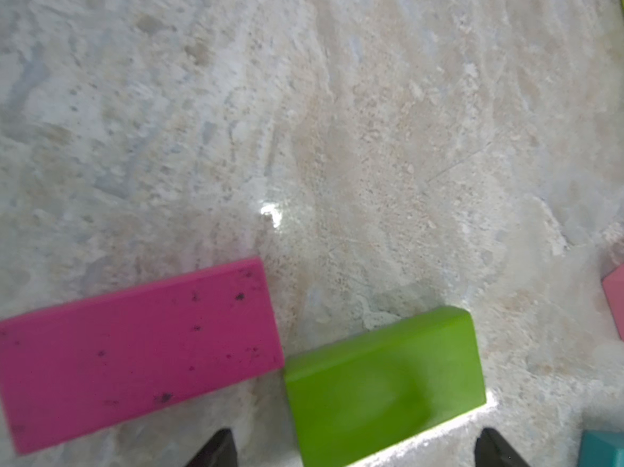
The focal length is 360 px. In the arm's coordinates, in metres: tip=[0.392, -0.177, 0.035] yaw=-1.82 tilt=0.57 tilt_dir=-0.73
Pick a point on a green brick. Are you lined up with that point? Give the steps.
Green brick: at (382, 391)
Spot straight below the gripper: (353, 431)
Gap right in the image ≈ 0.009 m
Gap up in the image ≈ 0.009 m
Image right, in the arm's axes = (cos(yaw), sin(yaw)) = (cos(-1.82), sin(-1.82)) = (-0.247, -0.969)
Image up, in the arm's axes = (-sin(yaw), cos(yaw)) = (0.969, -0.247)
Move = gap right · image right + gap up · image up = 0.009 · (-0.247, -0.969) + 0.009 · (0.969, -0.247) = (0.006, -0.011) m
Target = tip + move = (0.392, -0.177) + (0.006, -0.011) = (0.398, -0.188) m
Distance to move = √(0.006² + (-0.011)²) = 0.013 m
Lined up (within 0.02 m)? 0.013 < 0.02, so yes
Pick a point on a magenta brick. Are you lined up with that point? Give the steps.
Magenta brick: at (130, 350)
Spot straight below the gripper: (353, 431)
Gap right in the image ≈ -0.055 m
Gap up in the image ≈ 0.025 m
Image right, in the arm's axes = (cos(yaw), sin(yaw)) = (cos(-1.82), sin(-1.82)) = (-0.247, -0.969)
Image up, in the arm's axes = (-sin(yaw), cos(yaw)) = (0.969, -0.247)
Move = gap right · image right + gap up · image up = -0.055 · (-0.247, -0.969) + 0.025 · (0.969, -0.247) = (0.038, 0.047) m
Target = tip + move = (0.392, -0.177) + (0.038, 0.047) = (0.430, -0.130) m
Distance to move = √(0.038² + 0.047²) = 0.060 m
Lined up (within 0.02 m)? 0.060 ≥ 0.02, so no
